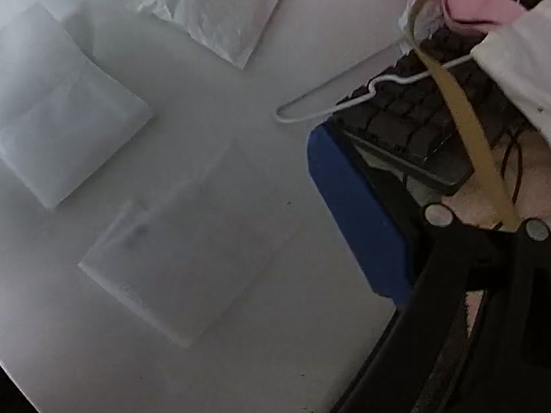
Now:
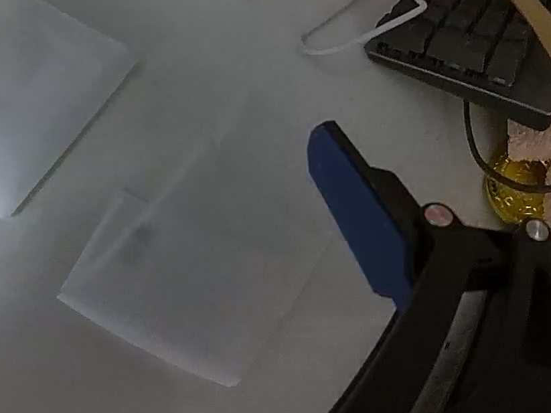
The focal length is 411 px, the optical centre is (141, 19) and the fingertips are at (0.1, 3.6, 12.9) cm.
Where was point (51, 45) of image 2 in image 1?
[93, 96]
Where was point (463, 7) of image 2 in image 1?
[408, 95]
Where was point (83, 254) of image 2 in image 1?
[100, 239]
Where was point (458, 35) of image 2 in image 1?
[395, 118]
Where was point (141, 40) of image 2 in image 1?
[159, 100]
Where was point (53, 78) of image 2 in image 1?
[92, 120]
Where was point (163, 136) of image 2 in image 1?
[165, 168]
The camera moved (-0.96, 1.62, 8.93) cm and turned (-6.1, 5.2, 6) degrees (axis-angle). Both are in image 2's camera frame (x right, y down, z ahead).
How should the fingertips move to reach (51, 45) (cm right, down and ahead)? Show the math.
In image 1: (93, 96)
Lens distortion: small
Without the rotation = (93, 96) rotated by (6.1, -5.2, -6) degrees = (62, 59)
Shift in y = 59 - 45 = 14 px
Pixels from centre = 59 - 19 = 40 px
Depth = (focal length * move down - pixels from centre * move ahead) / shift = (411 * 1.62 - 40 * 8.93) / 14 = (665.82 - 357.2) / 14 = 308.62 / 14 = 22.0 cm
Right of the camera = (x - centre x) * depth / focal length = (51 - 141) * 22.0 / 411 = -4.8 cm
Down from the camera = (y - centre y) * depth / focal length = (45 - 19) * 22.0 / 411 = 1.4 cm
Offset = (right, down, depth) - fingertips = (-4.8, 1.4, 22.0) - (0.1, 3.6, 12.9) = (-4.9, -2.2, 9.1) cm
Is that point where the fingertips would close? no
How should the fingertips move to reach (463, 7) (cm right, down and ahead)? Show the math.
In image 1: (408, 95)
Lens distortion: too large to triangulate
Estimated depth ≈ 17.8 cm
Right of the camera ≈ 18.1 cm
Down from the camera ≈ -0.7 cm
Offset = (right, down, depth) - fingertips = (18.1, -0.7, 17.8) - (0.1, 3.6, 12.9) = (18.0, -4.3, 4.9) cm
Is that point where the fingertips would close? no
